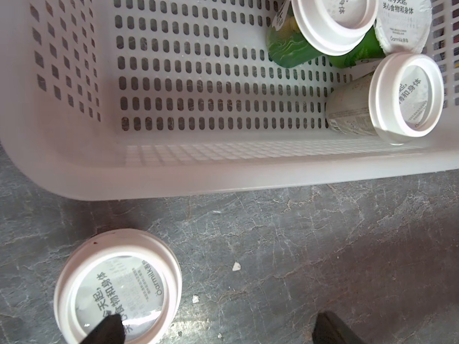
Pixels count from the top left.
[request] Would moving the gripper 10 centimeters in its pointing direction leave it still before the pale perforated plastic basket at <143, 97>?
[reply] Yep
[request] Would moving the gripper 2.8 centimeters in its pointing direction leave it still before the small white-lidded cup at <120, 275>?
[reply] Yep
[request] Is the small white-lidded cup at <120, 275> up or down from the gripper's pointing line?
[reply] Down
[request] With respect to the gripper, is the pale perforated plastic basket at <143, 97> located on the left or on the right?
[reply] Left
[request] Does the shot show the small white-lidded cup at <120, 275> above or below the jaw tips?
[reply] Above
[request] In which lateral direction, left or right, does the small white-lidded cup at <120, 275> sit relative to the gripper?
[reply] Left
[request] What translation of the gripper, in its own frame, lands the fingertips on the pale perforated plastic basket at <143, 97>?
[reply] Left: 6.5 centimeters, up: 5.0 centimeters, forward: 16.2 centimeters
